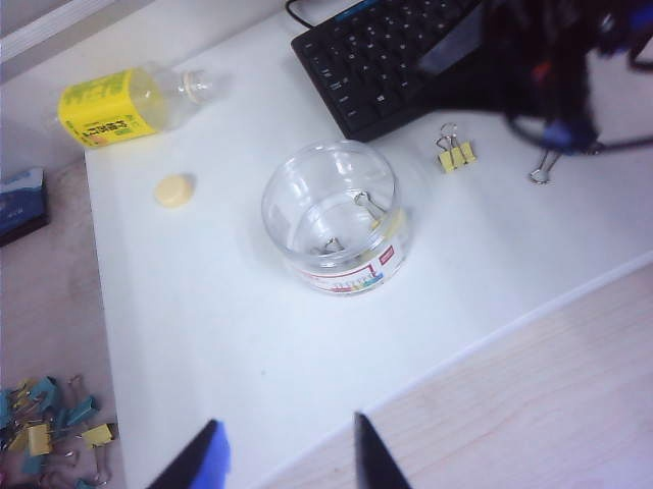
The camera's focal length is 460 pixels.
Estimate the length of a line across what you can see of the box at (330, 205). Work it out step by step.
True span ≈ 11.4 cm
Edge pixels: (315, 145), (354, 293)
Apparent span = √((354 - 315)² + (293 - 145)²) = 153 px
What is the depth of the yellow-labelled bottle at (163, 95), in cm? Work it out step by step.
True span ≈ 17.6 cm
Edge pixels: (59, 122), (226, 80)
Apparent span = √((226 - 59)² + (122 - 80)²) = 172 px
Distance = focal length × true span / apparent span = 460 × 17.6 / 172 = 47.1 cm
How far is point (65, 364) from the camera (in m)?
0.467
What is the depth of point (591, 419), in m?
0.325
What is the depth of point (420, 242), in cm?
35.9
